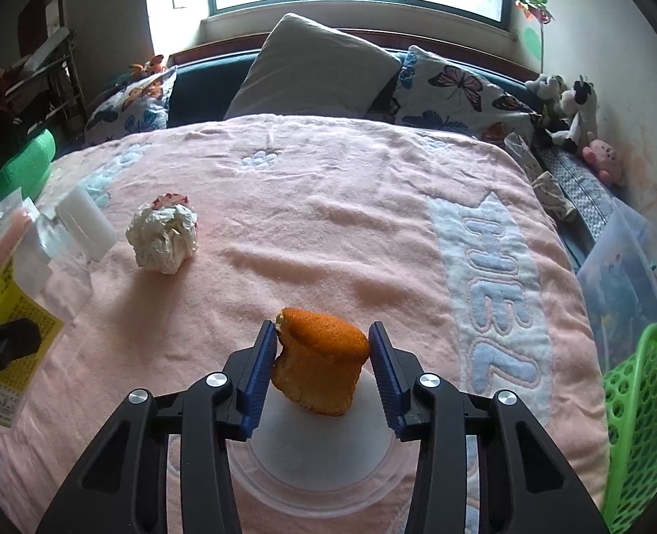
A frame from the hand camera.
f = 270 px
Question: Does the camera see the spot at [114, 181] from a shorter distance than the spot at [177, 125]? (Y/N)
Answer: Y

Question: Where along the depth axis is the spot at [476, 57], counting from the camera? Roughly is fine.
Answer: 88 centimeters

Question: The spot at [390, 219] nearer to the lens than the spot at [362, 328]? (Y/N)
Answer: N

